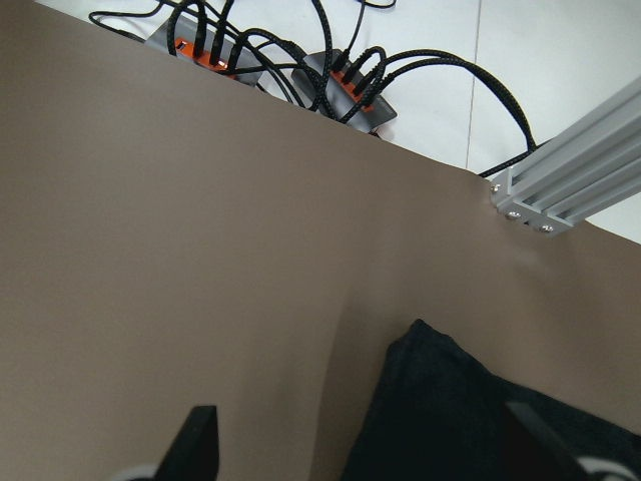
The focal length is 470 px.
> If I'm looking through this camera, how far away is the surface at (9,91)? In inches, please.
11.4
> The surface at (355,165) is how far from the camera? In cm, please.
36.2
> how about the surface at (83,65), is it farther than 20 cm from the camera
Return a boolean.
True
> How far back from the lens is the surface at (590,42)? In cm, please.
71.0
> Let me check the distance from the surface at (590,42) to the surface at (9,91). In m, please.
0.768
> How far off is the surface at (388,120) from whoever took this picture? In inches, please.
18.5
